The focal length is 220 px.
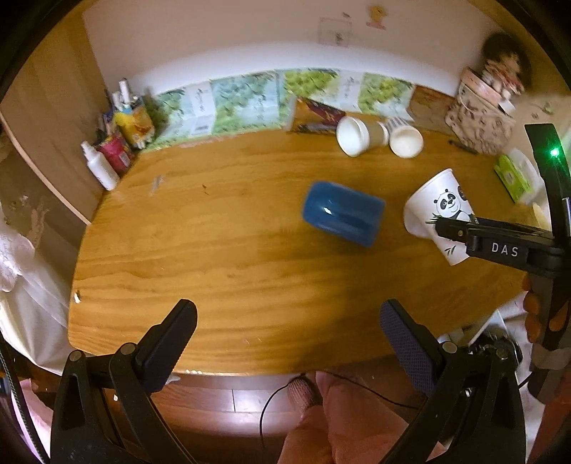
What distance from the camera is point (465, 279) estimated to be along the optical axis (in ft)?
0.856

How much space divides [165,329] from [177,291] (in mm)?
213

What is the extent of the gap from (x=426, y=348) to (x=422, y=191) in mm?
162

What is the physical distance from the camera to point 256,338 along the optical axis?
24.0 centimetres

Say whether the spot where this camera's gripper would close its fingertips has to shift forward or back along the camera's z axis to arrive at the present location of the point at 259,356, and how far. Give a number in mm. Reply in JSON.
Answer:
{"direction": "forward", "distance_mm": 99}

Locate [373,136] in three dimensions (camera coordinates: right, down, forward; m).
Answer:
(0.155, -0.181, 0.337)

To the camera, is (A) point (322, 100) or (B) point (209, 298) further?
(A) point (322, 100)

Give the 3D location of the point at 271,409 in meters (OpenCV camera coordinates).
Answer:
(-0.067, 0.760, 0.755)

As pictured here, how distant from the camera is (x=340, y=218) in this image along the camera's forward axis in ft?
0.848

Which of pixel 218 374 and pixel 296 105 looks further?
pixel 296 105

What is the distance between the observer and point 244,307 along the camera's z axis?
0.257m

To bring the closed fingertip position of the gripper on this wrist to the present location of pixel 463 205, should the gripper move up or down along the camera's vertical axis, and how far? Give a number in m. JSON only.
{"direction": "up", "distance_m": 0.067}

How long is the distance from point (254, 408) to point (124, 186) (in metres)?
0.975

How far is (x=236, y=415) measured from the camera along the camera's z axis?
73.6cm

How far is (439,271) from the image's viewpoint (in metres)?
0.270

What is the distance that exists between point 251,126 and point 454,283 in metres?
0.489

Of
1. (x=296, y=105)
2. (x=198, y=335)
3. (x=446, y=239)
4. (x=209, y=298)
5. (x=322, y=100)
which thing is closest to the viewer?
(x=446, y=239)

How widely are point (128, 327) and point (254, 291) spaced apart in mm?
201

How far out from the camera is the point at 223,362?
0.225 metres

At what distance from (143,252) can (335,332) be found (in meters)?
0.303

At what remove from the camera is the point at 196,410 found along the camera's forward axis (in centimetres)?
73.4

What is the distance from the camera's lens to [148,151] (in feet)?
1.351

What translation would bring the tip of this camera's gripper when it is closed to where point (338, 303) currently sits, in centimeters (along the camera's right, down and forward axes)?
(6.5, 4.5, 12.8)

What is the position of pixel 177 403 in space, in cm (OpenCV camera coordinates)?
(-52.5, 80.1, 74.0)

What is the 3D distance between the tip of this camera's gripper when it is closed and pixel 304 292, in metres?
0.141

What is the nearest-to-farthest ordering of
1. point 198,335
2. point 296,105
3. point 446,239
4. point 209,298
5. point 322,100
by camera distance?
point 446,239, point 198,335, point 209,298, point 296,105, point 322,100
